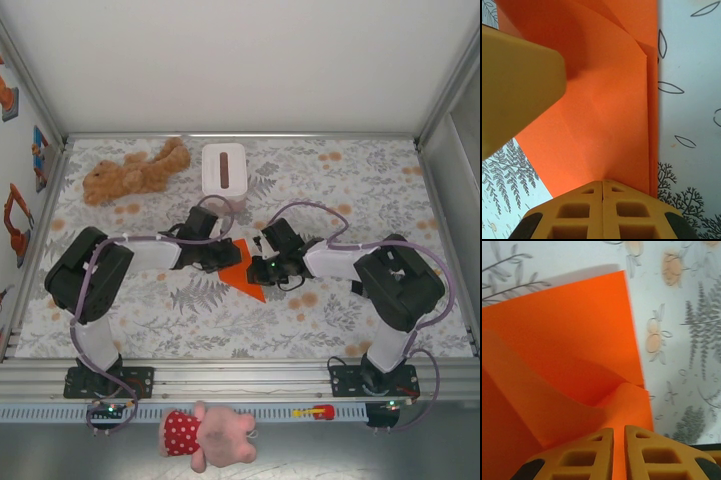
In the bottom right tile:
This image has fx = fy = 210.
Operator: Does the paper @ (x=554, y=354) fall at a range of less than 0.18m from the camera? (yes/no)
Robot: Yes.
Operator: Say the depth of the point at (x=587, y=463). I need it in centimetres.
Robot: 7.1cm.
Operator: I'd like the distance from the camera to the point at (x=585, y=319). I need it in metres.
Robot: 0.086m.
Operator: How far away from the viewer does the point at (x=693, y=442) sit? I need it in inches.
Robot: 6.8in.
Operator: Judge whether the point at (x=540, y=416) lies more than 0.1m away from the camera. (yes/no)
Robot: No.
